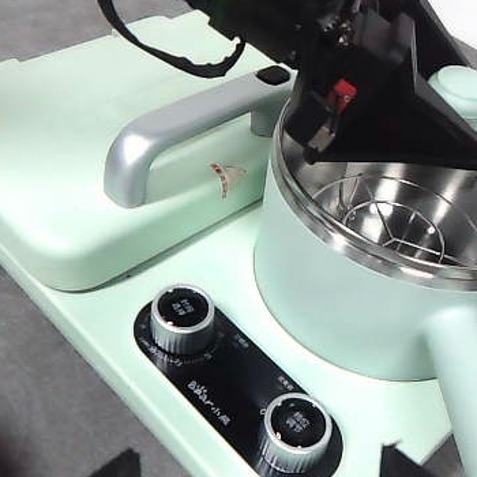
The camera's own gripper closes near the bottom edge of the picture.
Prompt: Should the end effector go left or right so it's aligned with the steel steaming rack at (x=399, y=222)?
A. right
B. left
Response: A. right

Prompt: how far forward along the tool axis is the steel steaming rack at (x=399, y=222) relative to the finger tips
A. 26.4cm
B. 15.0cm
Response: A. 26.4cm

